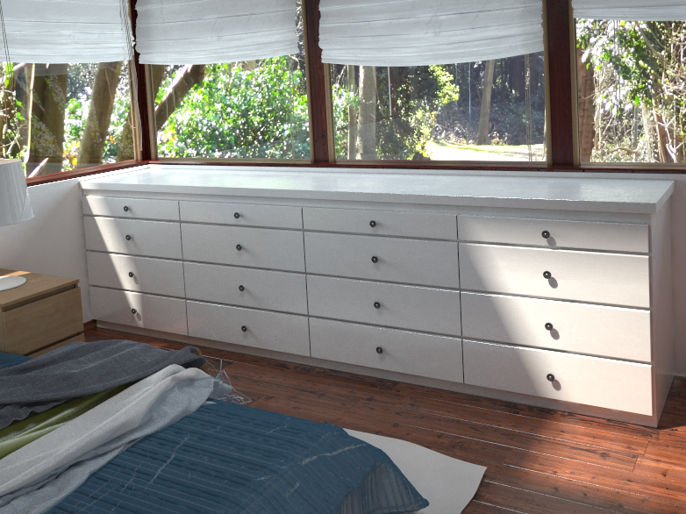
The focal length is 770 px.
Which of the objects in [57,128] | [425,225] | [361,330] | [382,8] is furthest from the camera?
[57,128]

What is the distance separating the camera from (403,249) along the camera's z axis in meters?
3.46

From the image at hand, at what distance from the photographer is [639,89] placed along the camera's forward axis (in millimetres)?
3490

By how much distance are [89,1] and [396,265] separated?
8.41 feet

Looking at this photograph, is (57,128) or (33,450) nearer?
(33,450)

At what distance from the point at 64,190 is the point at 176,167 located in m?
0.74

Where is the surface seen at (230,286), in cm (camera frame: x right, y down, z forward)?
(-58, 15, 400)

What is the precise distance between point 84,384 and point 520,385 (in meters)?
1.75

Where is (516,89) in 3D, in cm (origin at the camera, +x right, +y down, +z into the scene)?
(86, -82, 376)

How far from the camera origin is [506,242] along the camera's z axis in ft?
10.6

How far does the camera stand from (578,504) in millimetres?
2669

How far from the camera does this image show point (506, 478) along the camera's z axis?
112 inches

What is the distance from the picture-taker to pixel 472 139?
3.93 meters

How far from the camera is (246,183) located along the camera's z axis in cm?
396

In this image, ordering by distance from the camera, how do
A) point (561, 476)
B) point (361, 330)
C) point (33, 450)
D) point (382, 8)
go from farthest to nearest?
point (382, 8), point (361, 330), point (561, 476), point (33, 450)

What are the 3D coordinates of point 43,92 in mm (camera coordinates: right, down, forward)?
(-1737, -941, 4268)

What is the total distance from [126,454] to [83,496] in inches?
9.2

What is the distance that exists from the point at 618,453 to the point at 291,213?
1.70 meters

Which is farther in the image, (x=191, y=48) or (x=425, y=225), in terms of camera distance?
(x=191, y=48)

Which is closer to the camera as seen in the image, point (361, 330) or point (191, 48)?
point (361, 330)

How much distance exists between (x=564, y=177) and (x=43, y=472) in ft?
8.31

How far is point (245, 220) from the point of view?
3.86 m

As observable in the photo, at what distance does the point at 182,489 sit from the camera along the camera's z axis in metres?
2.24
